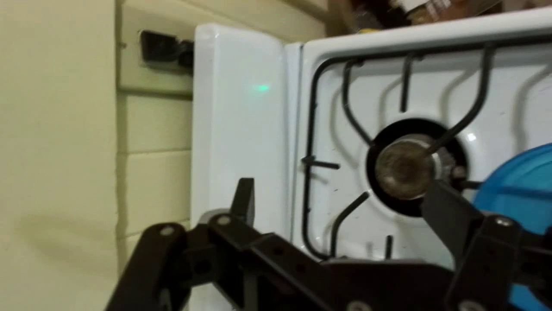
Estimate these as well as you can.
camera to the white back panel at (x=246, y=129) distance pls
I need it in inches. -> 13.7 in
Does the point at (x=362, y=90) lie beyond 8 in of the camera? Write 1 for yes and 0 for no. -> 1
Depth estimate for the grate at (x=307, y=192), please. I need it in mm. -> 392 mm
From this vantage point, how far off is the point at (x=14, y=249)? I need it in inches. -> 9.3 in
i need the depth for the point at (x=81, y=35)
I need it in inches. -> 10.3 in
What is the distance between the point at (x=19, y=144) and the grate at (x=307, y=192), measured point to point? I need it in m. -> 0.282 m
